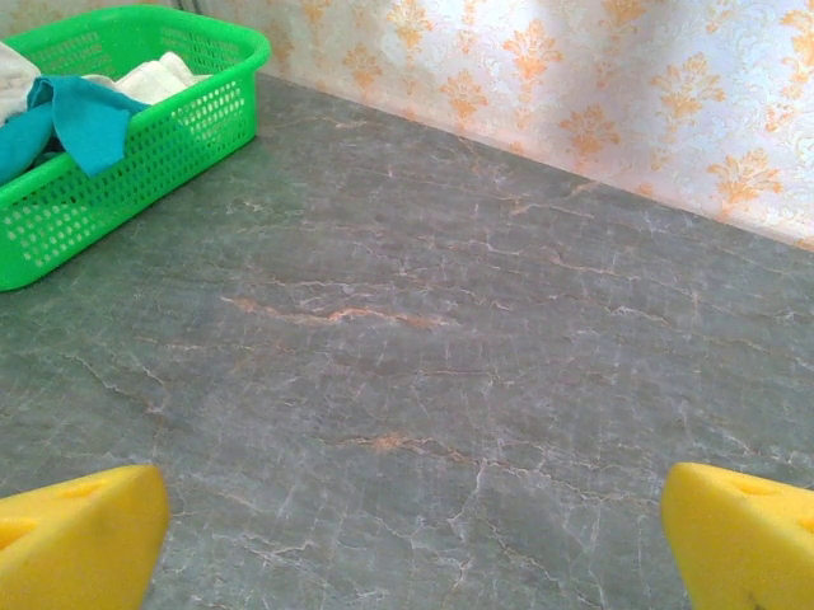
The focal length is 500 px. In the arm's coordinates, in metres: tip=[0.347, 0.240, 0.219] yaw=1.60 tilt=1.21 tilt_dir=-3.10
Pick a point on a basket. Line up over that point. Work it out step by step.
Basket: pixel (57, 210)
Spot straight below the gripper: below the picture
Gap right in the picture ≈ -0.285 m
Gap up in the picture ≈ 0.280 m
Picture right, in the arm's axes = (cos(yaw), sin(yaw)) = (cos(1.60), sin(1.60)) = (-0.029, 1.000)
Picture up, in the arm's axes = (-sin(yaw), cos(yaw)) = (-1.000, -0.029)
Move = gap right × picture right + gap up × picture up = -0.285 × (-0.029, 1.000) + 0.280 × (-1.000, -0.029) = (-0.272, -0.293) m
New position = tip + move = (0.347, 0.240) + (-0.272, -0.293) = (0.075, -0.053) m
Length of the move = √((-0.272)² + (-0.293)²) = 0.400 m
Lined up before the move (within 0.02 m)? 0.400 ≥ 0.02, so no
